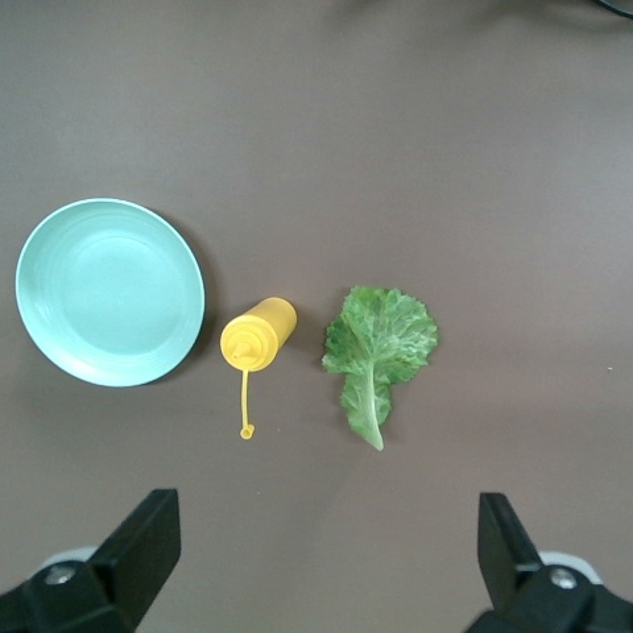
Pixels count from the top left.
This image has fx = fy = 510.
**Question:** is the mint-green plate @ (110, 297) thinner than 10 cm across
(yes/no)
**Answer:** no

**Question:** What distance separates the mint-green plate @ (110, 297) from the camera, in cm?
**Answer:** Somewhere near 55.5 cm.

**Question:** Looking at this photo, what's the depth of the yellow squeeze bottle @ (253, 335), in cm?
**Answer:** Close to 41.5 cm.

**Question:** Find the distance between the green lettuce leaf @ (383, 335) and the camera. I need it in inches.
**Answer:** The camera is 21.5 in from the green lettuce leaf @ (383, 335).

